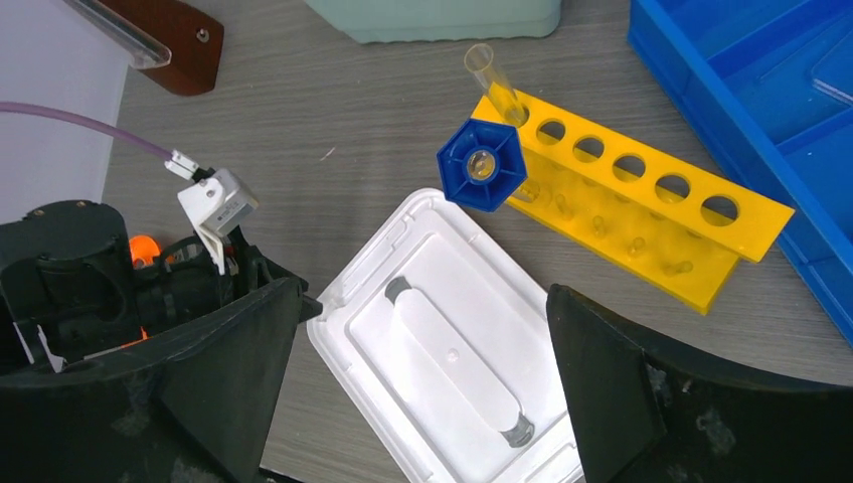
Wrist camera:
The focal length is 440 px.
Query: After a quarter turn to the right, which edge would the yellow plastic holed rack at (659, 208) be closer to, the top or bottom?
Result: bottom
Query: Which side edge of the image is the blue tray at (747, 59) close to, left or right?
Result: right
